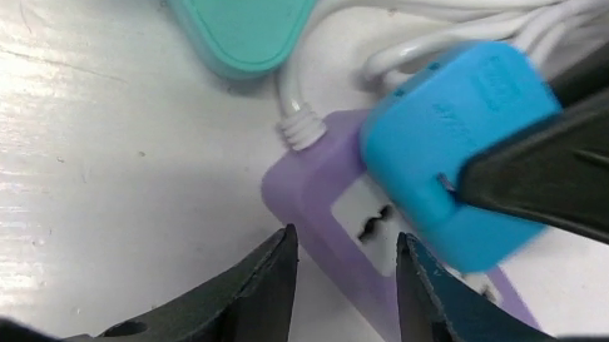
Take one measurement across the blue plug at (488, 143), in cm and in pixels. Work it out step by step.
Physical size ≈ 6.0 cm
Endpoints: (402, 211), (553, 94)
Apparent size = √((553 − 402)² + (211 − 94)²) = 191 px
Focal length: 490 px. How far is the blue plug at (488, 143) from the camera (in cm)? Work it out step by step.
Distance = focal length × physical size / apparent size = 490 × 6.0 / 191 = 15.4 cm
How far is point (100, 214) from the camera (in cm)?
15.0
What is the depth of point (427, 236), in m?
0.16
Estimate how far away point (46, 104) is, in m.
0.14
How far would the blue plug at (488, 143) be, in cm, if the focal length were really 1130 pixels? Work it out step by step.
Distance = focal length × physical size / apparent size = 1130 × 6.0 / 191 = 35.5 cm
